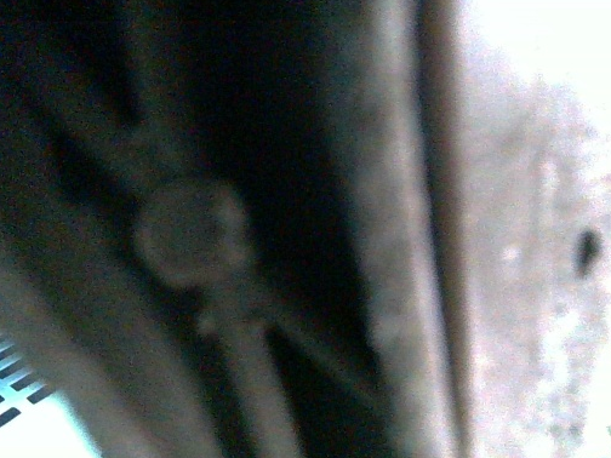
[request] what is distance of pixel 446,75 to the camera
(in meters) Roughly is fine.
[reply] 0.08 meters.
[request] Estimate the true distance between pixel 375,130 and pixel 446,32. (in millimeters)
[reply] 18 millimeters.
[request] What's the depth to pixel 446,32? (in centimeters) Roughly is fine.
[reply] 7 centimeters.
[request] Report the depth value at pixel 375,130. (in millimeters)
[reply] 76 millimeters.
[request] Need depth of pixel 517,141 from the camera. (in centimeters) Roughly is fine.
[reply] 8 centimeters.
